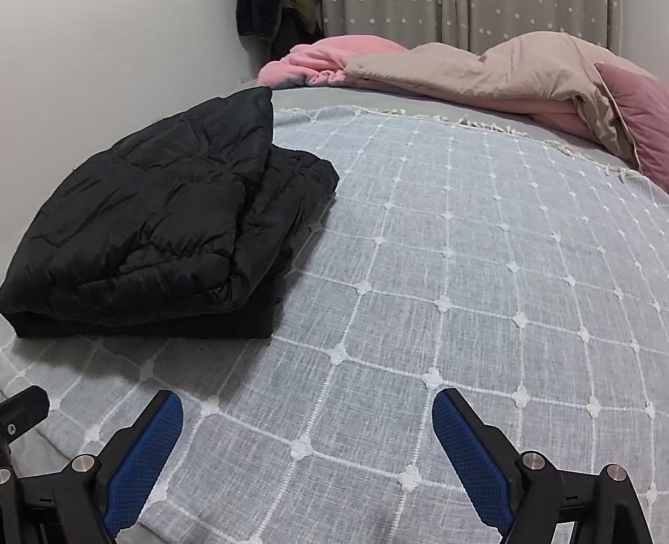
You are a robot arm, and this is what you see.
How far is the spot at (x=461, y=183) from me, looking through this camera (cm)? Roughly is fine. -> 44 cm.
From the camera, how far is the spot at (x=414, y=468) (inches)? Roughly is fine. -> 7 in.
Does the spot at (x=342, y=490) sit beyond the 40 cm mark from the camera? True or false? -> False.
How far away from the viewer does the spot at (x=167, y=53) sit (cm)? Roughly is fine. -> 126 cm.
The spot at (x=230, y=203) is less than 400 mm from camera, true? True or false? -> True.
